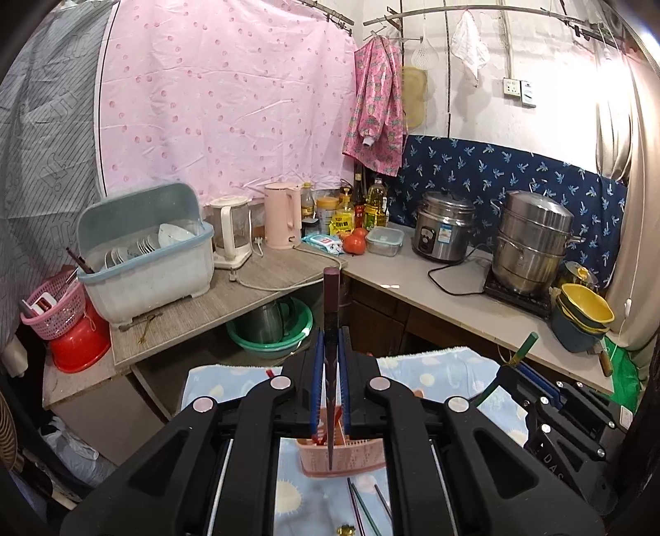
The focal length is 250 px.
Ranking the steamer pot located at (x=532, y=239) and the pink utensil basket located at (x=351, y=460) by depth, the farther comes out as the steamer pot.
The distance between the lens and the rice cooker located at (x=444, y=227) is 916 millimeters.
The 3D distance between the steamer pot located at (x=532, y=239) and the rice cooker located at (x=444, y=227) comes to 371 millimeters.
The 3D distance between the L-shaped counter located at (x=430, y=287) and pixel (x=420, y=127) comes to 930 millimeters.
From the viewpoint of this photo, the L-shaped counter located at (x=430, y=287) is 826 millimeters away.
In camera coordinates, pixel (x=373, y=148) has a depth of 1245 millimeters.
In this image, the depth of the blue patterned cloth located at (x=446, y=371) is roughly 506 millimeters.
